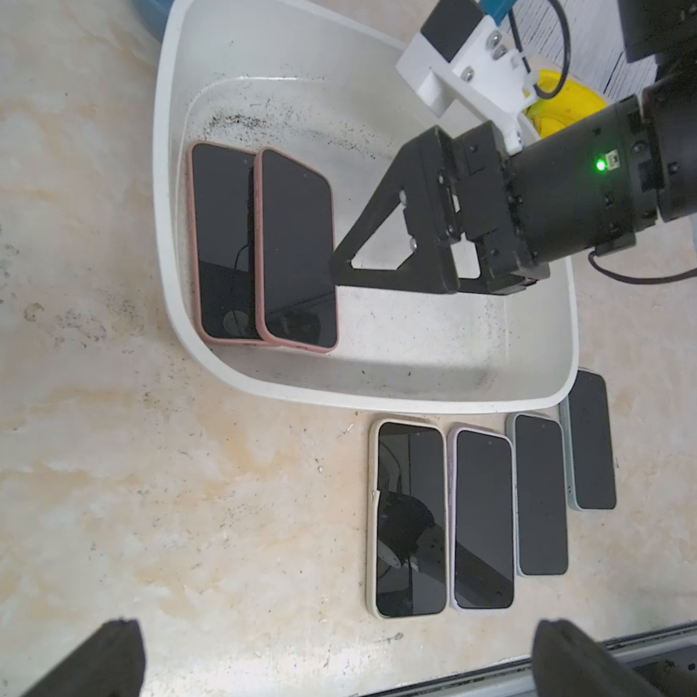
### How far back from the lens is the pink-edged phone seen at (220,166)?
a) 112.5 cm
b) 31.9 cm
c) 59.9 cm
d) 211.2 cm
b)

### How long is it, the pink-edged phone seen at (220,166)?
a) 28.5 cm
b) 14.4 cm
b)

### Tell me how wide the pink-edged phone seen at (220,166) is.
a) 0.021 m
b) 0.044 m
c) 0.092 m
b)

